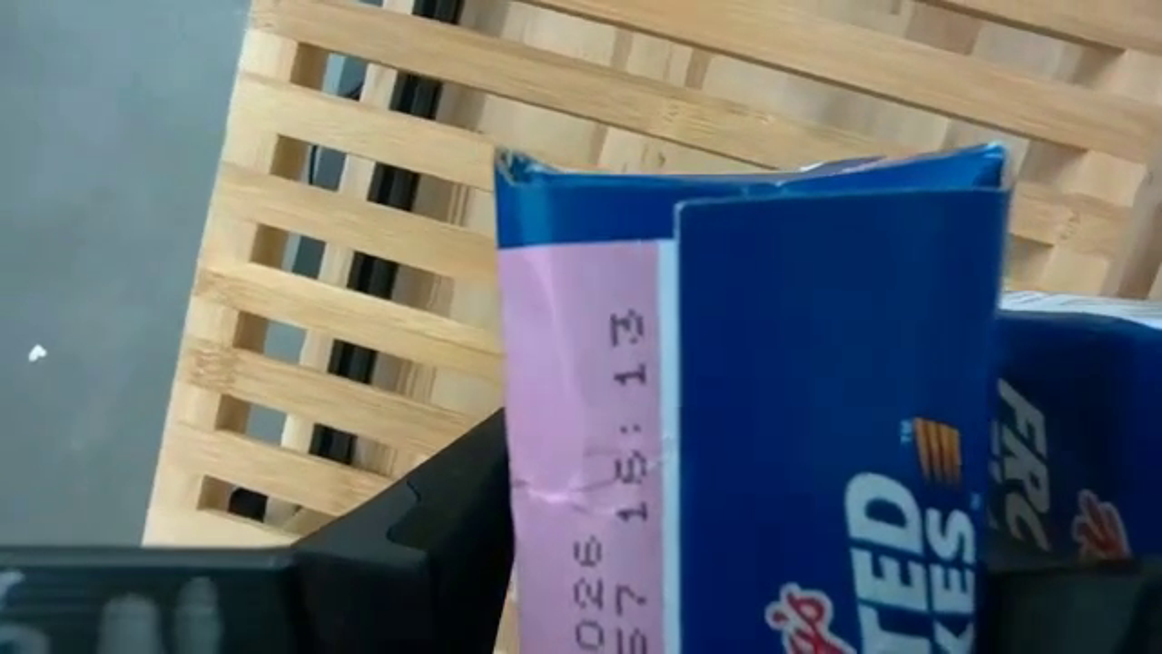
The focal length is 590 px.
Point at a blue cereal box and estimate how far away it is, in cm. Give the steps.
Position in the image: (828, 389)
Endpoints: (663, 400), (990, 400)
Size in pixels = 990 - 663 = 327 px
Real size ≈ 2.8 cm
Depth = focal length × real size / size in pixels = 590 × 2.8 / 327 = 5.1 cm
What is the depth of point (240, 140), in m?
0.169
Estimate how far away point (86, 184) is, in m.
1.207
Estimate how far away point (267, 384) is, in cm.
17.7
